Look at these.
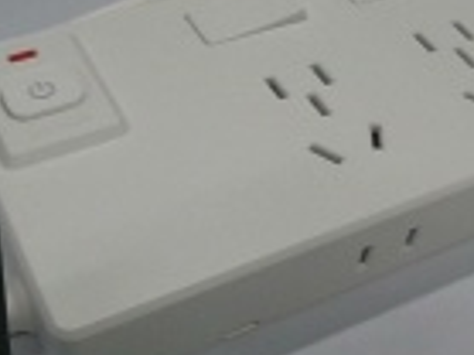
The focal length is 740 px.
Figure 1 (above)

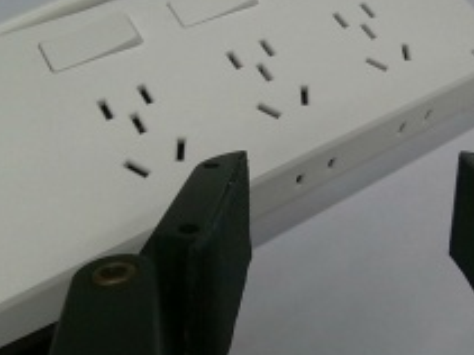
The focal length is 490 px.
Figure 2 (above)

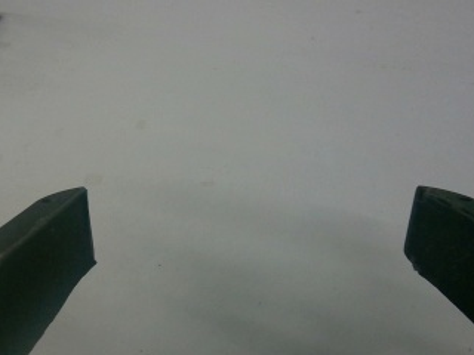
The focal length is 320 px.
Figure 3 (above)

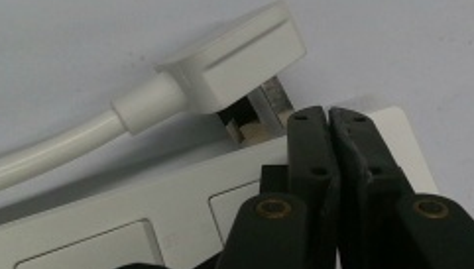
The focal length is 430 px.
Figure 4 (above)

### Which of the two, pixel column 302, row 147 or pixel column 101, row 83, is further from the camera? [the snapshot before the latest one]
Comparing how far pixel column 302, row 147 and pixel column 101, row 83 are from the camera, the farther is pixel column 101, row 83.

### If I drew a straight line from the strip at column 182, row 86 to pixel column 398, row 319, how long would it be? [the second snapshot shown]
As the crow flies, the strip at column 182, row 86 to pixel column 398, row 319 is 0.101 m.

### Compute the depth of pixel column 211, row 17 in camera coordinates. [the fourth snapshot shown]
Seen from the camera, pixel column 211, row 17 lies at a depth of 0.148 m.

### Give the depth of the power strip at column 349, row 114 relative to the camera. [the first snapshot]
From where the picture was taken, the power strip at column 349, row 114 is about 0.177 m away.

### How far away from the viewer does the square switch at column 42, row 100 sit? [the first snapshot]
From where the picture was taken, the square switch at column 42, row 100 is about 0.169 m away.

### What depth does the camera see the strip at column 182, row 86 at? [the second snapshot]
Along the camera's viewing axis, the strip at column 182, row 86 is 0.161 m out.

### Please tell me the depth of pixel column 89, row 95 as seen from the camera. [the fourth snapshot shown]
Looking through the camera, pixel column 89, row 95 is about 0.136 m away.

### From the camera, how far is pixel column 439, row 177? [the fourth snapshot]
Pixel column 439, row 177 appears at a camera distance of 0.142 m.

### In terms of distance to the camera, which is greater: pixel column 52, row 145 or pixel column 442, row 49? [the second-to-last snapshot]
Seen from the camera, of pixel column 52, row 145 and pixel column 442, row 49 the further one is pixel column 442, row 49.

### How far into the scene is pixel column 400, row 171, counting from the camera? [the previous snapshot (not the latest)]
The camera's distance to pixel column 400, row 171 comes out to 0.159 m.

